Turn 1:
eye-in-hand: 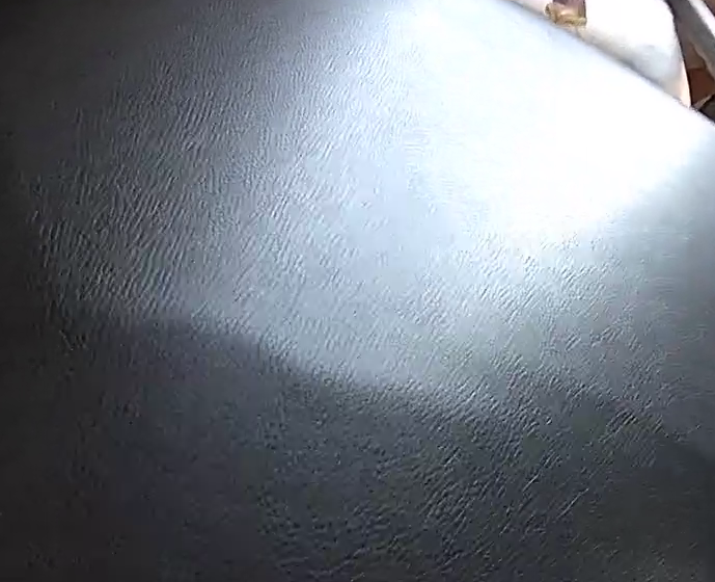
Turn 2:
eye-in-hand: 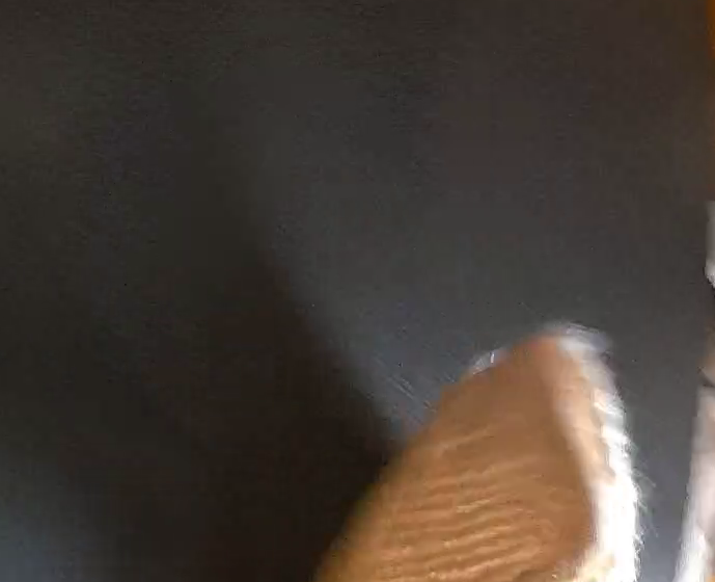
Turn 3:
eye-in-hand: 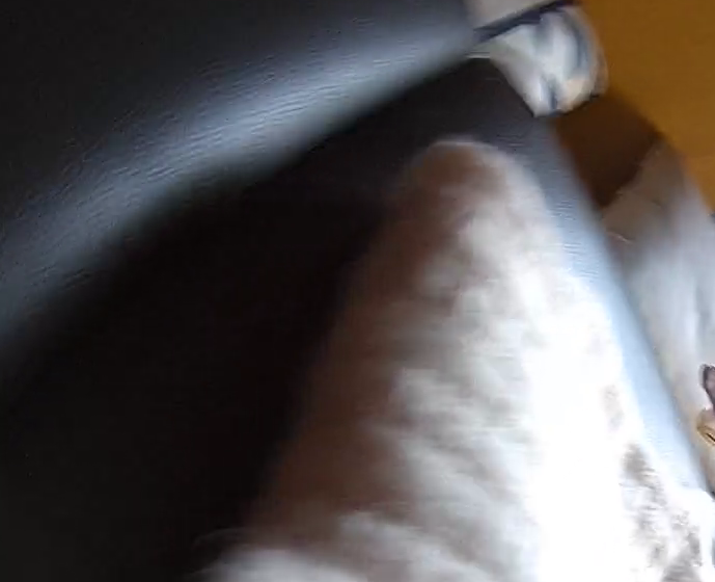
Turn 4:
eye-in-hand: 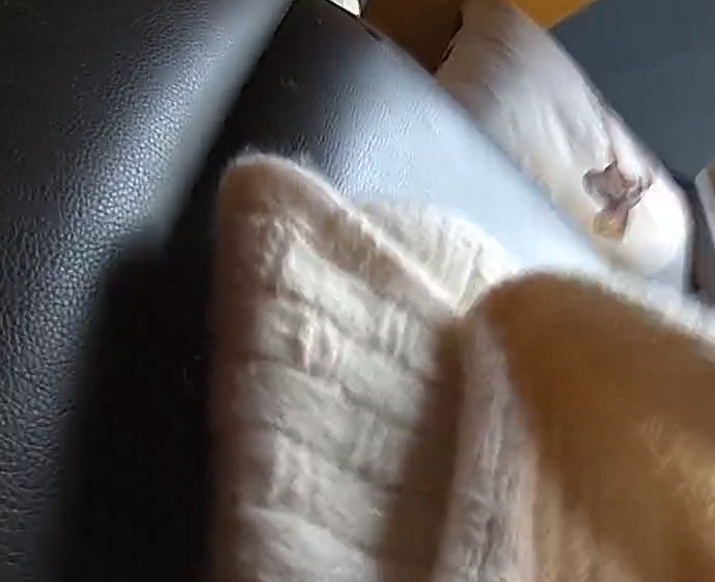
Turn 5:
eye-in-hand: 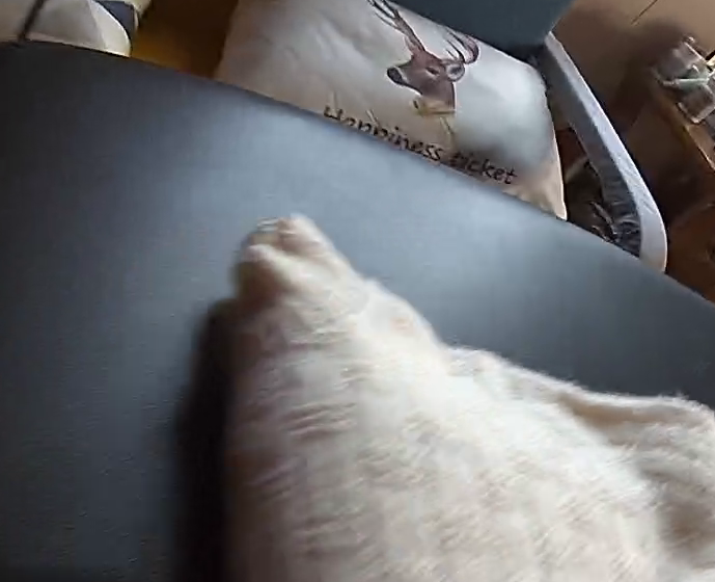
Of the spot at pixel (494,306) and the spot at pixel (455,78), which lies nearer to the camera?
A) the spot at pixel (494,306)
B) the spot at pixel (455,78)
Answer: A) the spot at pixel (494,306)
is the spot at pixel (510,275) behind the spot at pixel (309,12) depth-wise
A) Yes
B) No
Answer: B) No
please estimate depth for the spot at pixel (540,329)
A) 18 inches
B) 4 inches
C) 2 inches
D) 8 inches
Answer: A) 18 inches
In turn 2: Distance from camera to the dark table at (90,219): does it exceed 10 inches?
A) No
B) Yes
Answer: A) No
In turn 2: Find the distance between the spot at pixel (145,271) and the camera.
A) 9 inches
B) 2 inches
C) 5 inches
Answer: C) 5 inches
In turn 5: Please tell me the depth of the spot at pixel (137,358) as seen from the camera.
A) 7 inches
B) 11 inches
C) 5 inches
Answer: B) 11 inches
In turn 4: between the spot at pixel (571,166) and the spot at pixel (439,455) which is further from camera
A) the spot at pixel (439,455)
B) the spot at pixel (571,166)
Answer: B) the spot at pixel (571,166)
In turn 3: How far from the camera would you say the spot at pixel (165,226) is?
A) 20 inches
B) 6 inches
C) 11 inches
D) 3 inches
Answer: B) 6 inches
